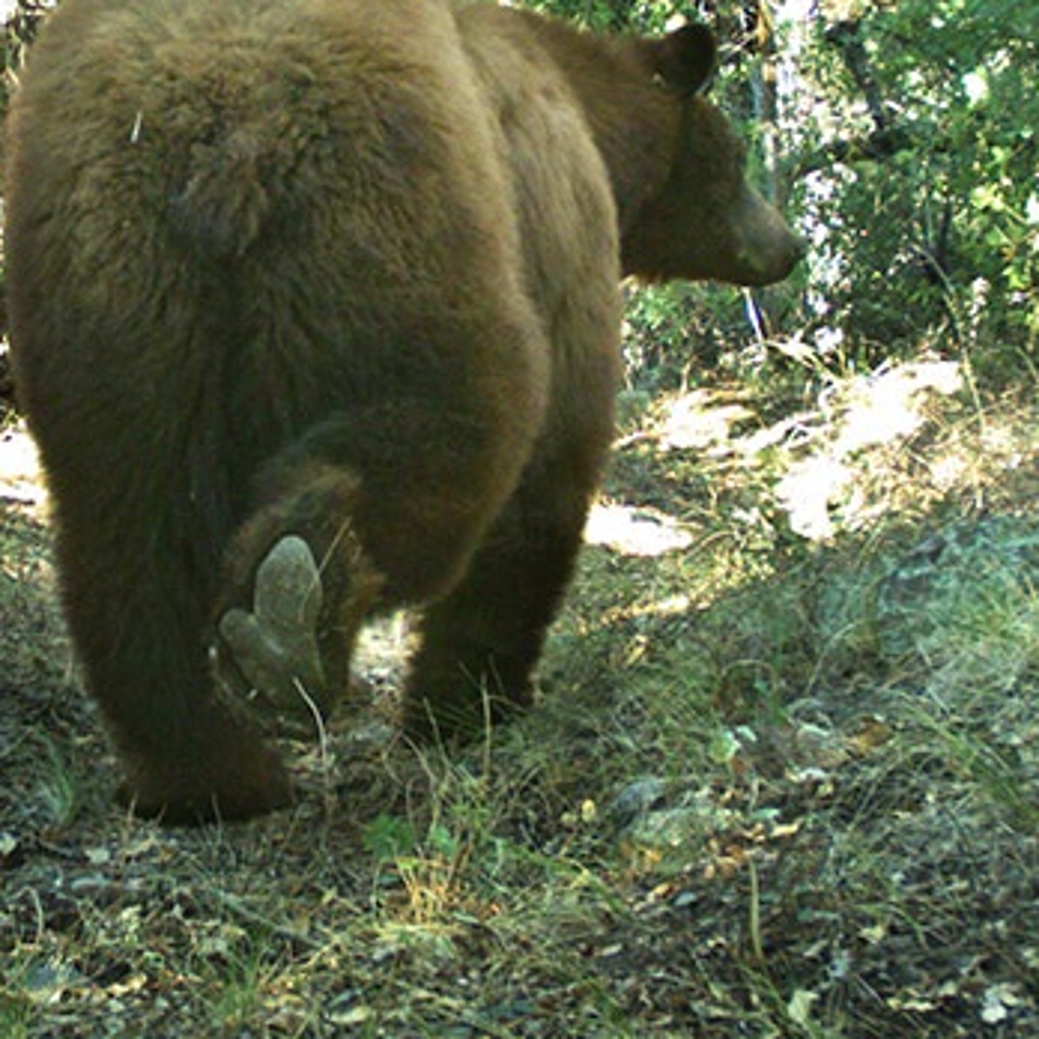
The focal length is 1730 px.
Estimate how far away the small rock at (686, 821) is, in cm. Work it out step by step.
Edge pixels: (633, 841), (726, 809)
True size ≈ 21.1 cm
Size in pixels = √((726 − 633)² + (841 − 809)²) = 98 px
Depth = focal length × true size ÷ size in pixels = 1730 × 21.1 ÷ 98 = 372.5 cm
